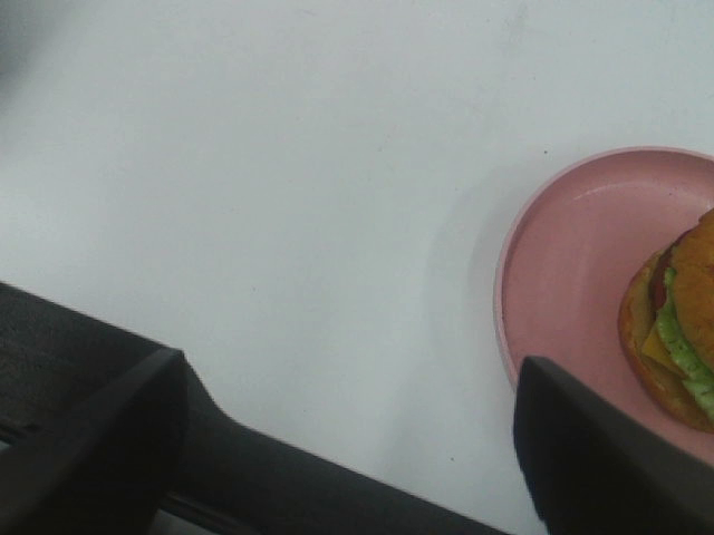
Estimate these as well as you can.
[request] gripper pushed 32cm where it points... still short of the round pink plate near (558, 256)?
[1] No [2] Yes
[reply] 1
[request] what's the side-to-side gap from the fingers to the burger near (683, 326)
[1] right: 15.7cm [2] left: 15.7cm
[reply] 1
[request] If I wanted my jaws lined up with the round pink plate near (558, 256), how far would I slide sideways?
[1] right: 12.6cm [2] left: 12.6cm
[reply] 1
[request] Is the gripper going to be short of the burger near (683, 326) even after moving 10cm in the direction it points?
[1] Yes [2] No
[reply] 1
